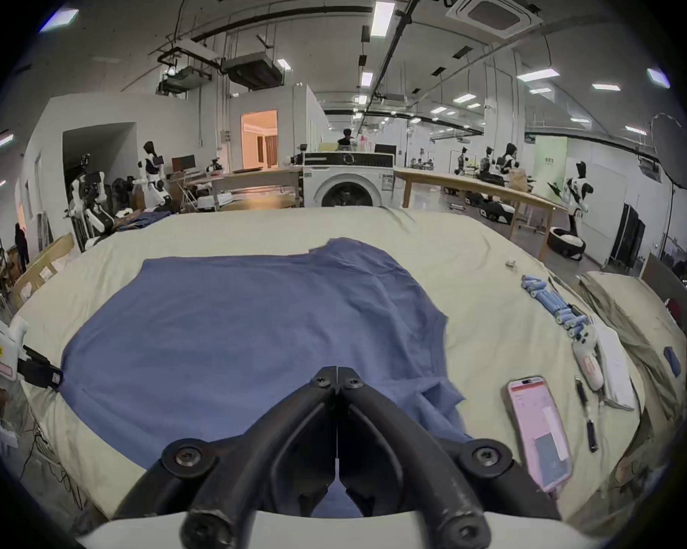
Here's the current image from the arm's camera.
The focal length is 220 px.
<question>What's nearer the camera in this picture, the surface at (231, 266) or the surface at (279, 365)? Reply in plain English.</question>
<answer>Should be the surface at (279, 365).</answer>
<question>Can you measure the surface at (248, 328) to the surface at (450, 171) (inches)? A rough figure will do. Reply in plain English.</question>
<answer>Around 299 inches, point to point.</answer>
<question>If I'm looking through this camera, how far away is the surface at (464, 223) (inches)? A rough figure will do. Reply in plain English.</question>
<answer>About 33 inches from the camera.</answer>
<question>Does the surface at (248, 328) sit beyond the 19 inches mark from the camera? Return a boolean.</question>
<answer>False</answer>
